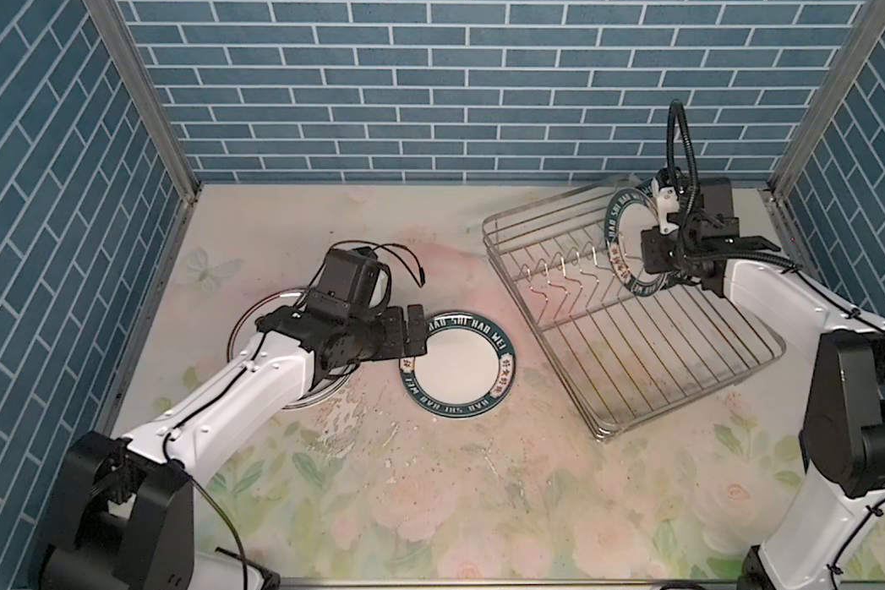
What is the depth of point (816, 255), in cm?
117.5
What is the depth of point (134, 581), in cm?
41.8
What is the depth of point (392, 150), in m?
1.21
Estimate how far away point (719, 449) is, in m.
0.91
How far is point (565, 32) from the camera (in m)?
1.01
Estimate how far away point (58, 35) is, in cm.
87.2
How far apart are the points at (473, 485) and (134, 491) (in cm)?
50.0
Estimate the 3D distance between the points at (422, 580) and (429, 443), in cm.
17.6
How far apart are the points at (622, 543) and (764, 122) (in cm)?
78.5
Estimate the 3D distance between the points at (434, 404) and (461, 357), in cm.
9.1
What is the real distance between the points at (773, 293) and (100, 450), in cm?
59.8
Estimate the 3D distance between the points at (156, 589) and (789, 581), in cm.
58.8
